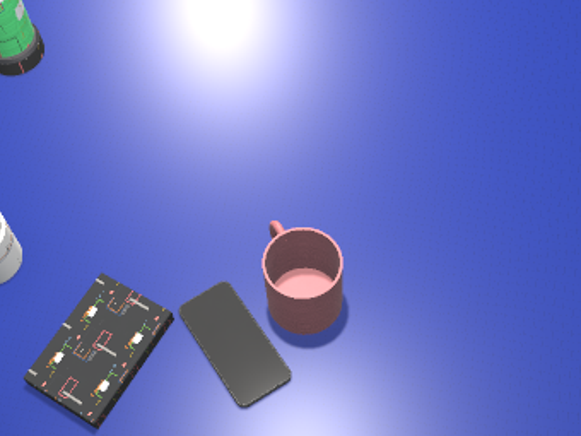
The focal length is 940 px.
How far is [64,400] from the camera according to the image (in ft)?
3.460

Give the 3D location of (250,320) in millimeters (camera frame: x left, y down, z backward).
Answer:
(48, 121, -1113)

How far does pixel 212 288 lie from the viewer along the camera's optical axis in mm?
1136

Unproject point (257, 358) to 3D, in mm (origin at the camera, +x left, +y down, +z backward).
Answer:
(39, 162, -1090)

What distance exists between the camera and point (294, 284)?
1139 millimetres

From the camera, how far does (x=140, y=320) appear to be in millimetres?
1101

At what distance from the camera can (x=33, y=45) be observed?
4.282 feet

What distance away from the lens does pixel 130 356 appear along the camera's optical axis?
107.9 centimetres

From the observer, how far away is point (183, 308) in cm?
112.3

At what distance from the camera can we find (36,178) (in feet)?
4.049

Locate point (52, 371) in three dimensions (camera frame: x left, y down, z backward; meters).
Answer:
(0.277, 0.180, -1.072)

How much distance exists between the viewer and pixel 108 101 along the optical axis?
4.242 ft
